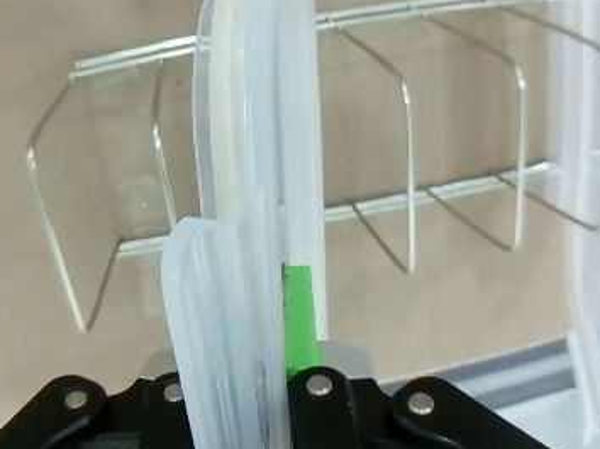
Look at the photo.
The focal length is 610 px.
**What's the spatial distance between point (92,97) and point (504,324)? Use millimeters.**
258 mm

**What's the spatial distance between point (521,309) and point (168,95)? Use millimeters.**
232 mm

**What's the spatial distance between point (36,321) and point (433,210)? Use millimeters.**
211 mm

